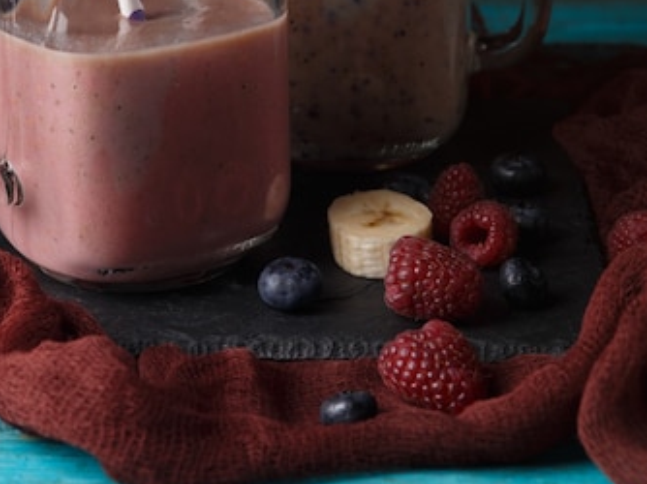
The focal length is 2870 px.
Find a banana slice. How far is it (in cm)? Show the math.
Pixel: (372, 229)
Edges: (332, 248), (423, 204)
Apparent size = sqrt((423 - 332)^2 + (248 - 204)^2) = 101 px
True size: about 2.8 cm
Distance = focal length * true size / apparent size = 2870 * 2.8 / 101 = 79.6 cm
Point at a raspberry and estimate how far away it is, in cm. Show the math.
Pixel: (432, 368)
Edges: (382, 349), (485, 388)
Apparent size = sqrt((485 - 382)^2 + (388 - 349)^2) = 110 px
True size: about 2.8 cm
Distance = focal length * true size / apparent size = 2870 * 2.8 / 110 = 73.1 cm
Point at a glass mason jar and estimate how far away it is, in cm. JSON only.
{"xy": [97, 72], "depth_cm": 75.3}
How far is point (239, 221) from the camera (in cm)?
77.7
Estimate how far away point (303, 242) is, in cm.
80.9
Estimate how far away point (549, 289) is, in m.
0.776
